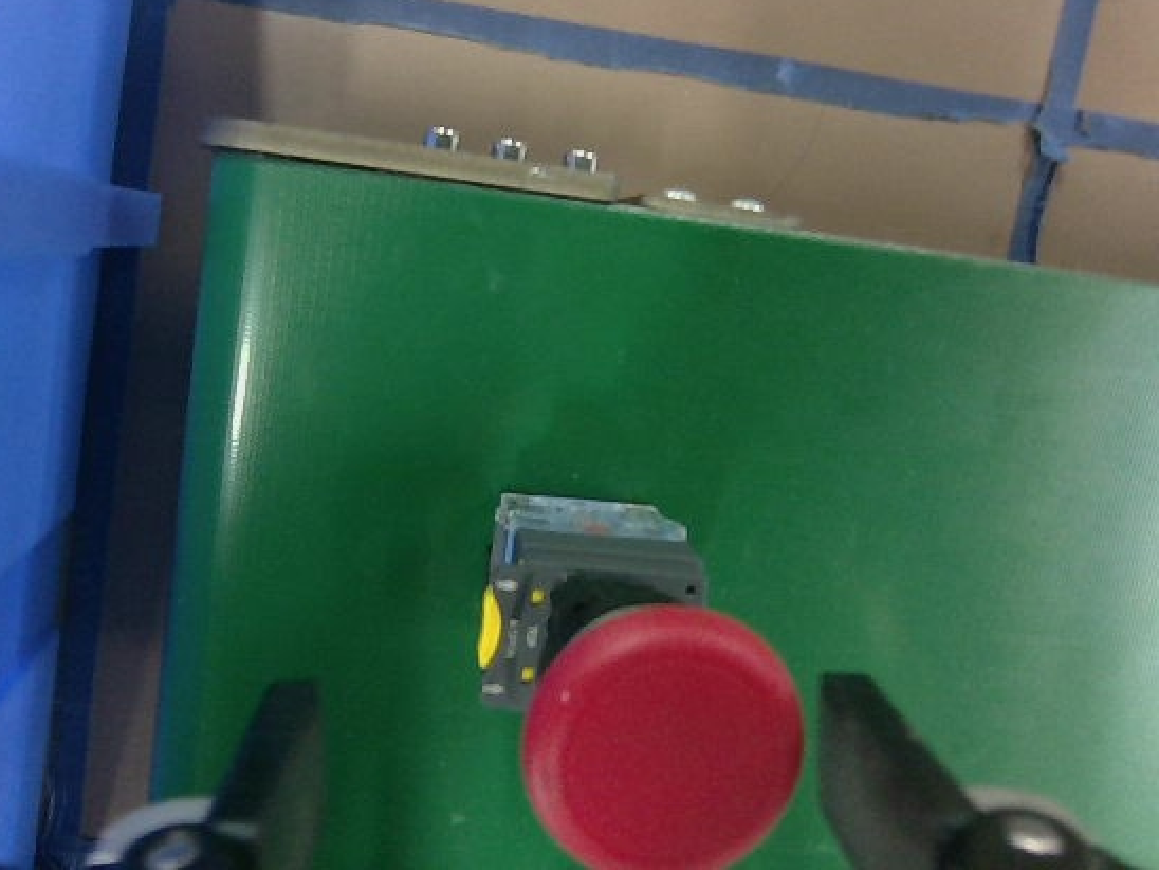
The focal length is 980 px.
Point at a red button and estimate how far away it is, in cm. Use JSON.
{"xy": [663, 727], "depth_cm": 14.0}
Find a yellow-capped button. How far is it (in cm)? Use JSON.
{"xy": [489, 638], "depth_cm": 18.4}
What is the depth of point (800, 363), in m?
0.20
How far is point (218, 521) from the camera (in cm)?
19.4
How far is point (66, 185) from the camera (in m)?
0.18
